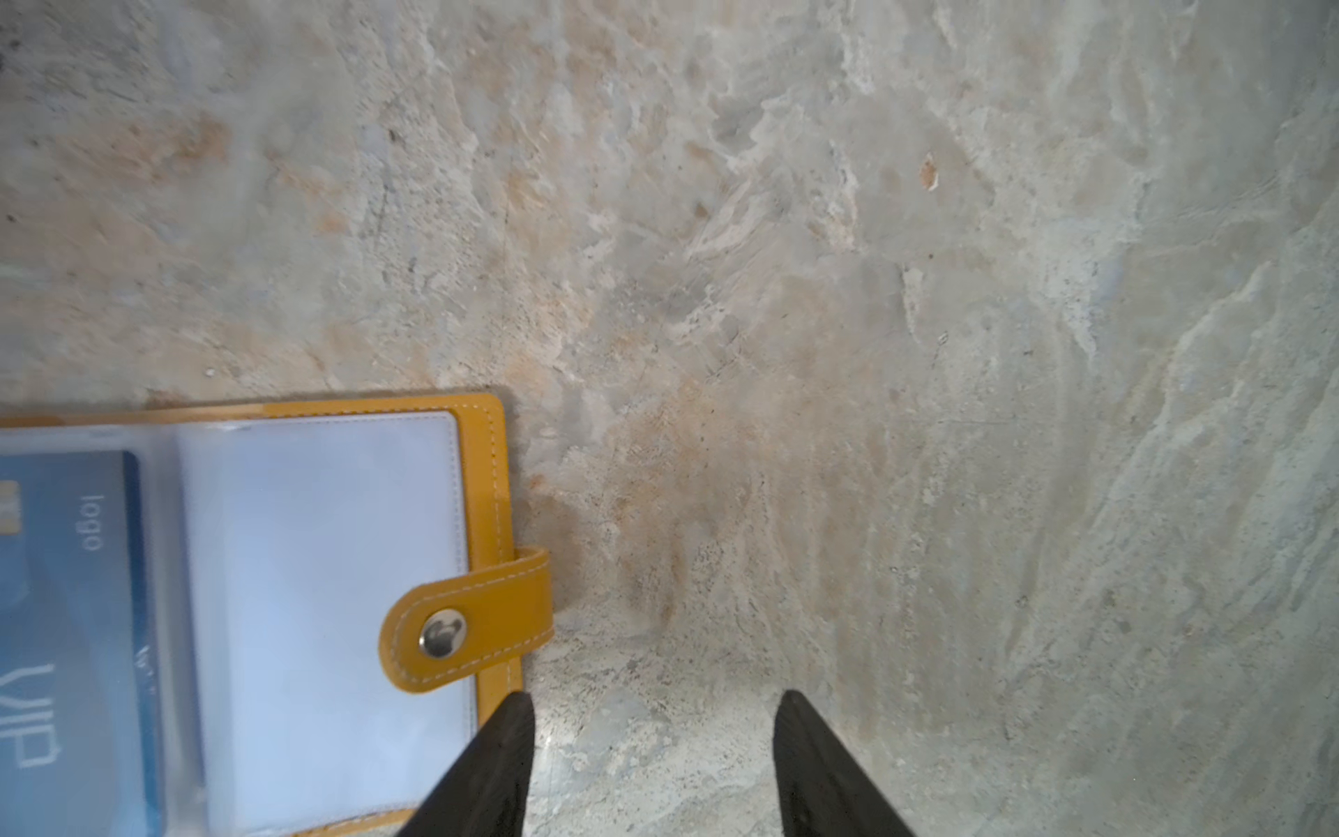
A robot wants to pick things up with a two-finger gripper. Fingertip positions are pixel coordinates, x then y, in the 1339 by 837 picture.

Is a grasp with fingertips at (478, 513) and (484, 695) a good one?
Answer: Yes

